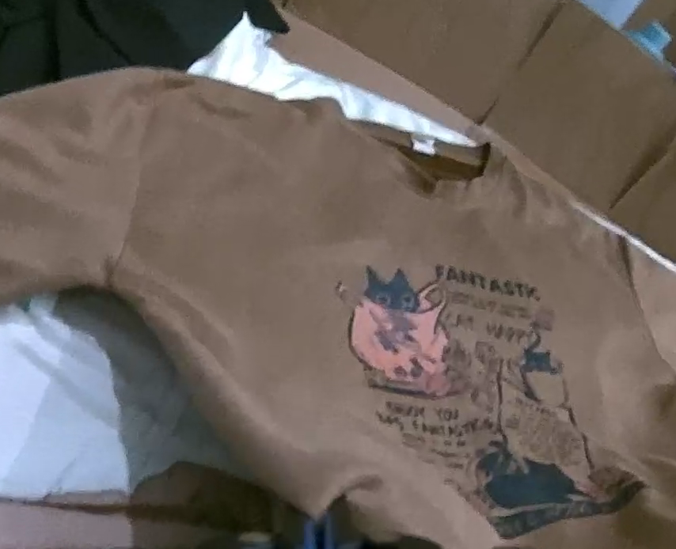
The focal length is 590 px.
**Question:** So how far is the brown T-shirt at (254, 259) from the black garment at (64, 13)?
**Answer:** 254 mm

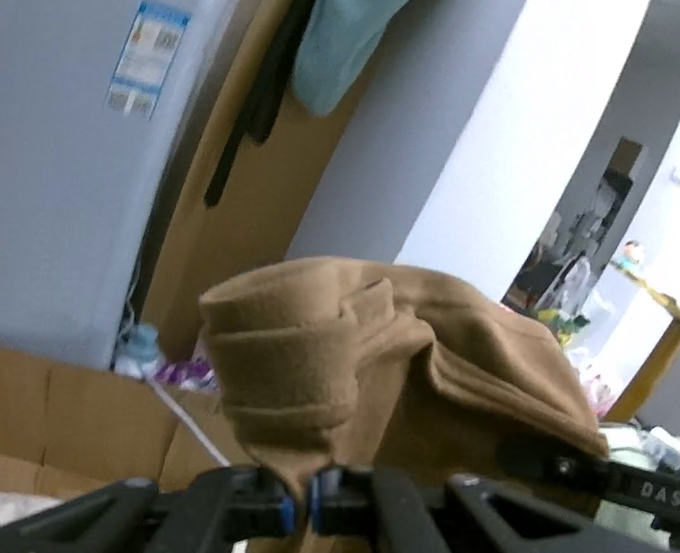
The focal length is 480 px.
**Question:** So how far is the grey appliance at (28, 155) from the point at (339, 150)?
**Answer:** 564 mm

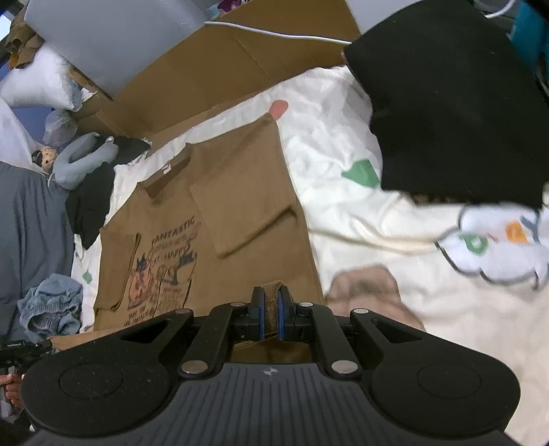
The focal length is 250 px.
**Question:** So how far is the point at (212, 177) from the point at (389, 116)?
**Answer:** 318 mm

